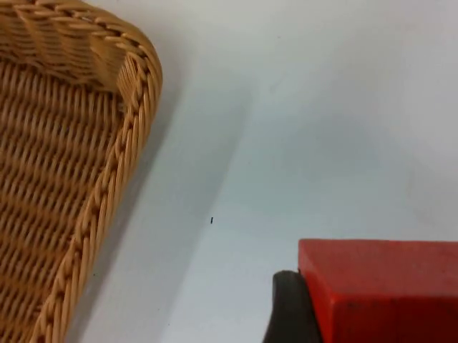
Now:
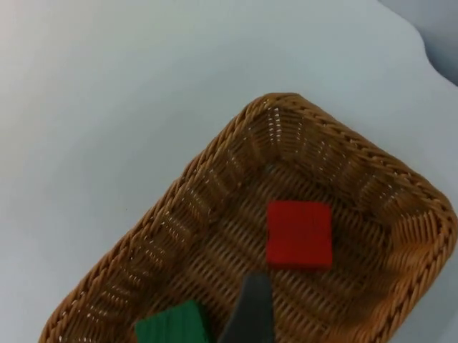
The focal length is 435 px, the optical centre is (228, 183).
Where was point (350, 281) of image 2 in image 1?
[88, 174]
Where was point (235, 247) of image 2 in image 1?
out of view
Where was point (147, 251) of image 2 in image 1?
out of view
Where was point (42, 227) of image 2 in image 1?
out of view
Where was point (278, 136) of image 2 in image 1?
out of view
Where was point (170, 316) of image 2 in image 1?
out of view
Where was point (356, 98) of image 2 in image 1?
out of view
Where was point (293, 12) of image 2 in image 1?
out of view
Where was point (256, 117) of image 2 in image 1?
out of view
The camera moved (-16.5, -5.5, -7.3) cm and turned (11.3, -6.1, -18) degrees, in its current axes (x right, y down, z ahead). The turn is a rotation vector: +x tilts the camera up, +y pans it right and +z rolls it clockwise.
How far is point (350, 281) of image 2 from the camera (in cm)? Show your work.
Match in image 1: (88, 174)
Lens distortion: small
With the camera's turn undone = (88, 174) rotated by (-11.3, 6.1, 18) degrees = (132, 223)
Disparity in x = 132 − 350 = -218 px
Pixels from centre = 132 − 228 = -96 px
Depth = (focal length × move right − pixels from centre × move ahead) / disparity = (435 × (-16.5) − (-96) × (-7.3)) / (-218) = (-7177.5 − 700.8) / (-218) = -7878.3 / (-218) = 36.1 cm
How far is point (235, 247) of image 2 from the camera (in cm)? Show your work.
Match in image 1: out of view, so can't triangulate
Estimated depth ≈ 38.7 cm
